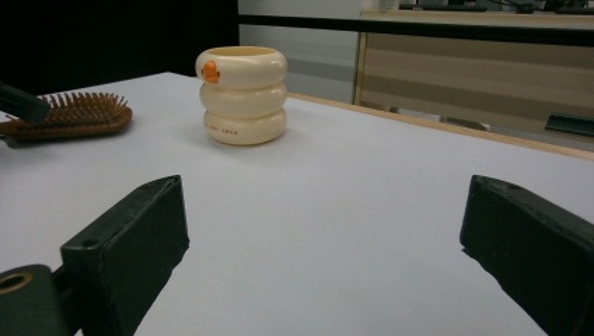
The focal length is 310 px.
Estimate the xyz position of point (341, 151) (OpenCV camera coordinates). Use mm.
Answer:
(51, -18, 346)

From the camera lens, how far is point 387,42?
138.9cm

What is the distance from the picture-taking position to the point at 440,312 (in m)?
0.167

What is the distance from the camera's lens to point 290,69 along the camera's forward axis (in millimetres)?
1682

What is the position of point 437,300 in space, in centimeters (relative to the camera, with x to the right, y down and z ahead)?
(8.1, 7.6, 17.4)

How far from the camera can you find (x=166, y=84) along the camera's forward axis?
0.610 m

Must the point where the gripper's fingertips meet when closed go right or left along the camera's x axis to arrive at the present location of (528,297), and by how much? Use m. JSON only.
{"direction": "right", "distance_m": 0.045}

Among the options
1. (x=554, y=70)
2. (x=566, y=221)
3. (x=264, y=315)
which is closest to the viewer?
(x=566, y=221)

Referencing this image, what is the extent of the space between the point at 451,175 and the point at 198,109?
1.197ft

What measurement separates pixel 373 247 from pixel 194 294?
12.0 cm

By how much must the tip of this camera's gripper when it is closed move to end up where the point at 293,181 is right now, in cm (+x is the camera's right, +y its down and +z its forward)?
(-1.1, 0.6, 17.7)

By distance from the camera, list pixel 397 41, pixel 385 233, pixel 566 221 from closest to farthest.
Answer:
pixel 566 221, pixel 385 233, pixel 397 41

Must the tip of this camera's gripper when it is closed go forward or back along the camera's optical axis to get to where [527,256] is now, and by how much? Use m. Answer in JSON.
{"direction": "back", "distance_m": 0.043}

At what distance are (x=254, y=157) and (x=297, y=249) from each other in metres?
0.148

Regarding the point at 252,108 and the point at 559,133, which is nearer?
the point at 252,108

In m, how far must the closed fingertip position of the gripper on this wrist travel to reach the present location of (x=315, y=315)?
0.091

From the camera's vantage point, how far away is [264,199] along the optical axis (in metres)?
0.262

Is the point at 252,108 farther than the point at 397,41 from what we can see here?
No

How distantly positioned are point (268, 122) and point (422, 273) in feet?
0.749

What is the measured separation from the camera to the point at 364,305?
0.559 feet

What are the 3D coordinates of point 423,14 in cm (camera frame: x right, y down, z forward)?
(52.2, -62.7, 123.9)

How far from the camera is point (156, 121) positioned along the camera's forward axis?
0.425 meters

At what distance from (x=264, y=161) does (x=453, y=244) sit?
191 mm

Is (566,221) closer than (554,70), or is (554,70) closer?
(566,221)

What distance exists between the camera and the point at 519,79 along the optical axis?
1.174m

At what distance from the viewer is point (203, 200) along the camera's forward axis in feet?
0.846

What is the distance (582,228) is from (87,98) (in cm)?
49.2
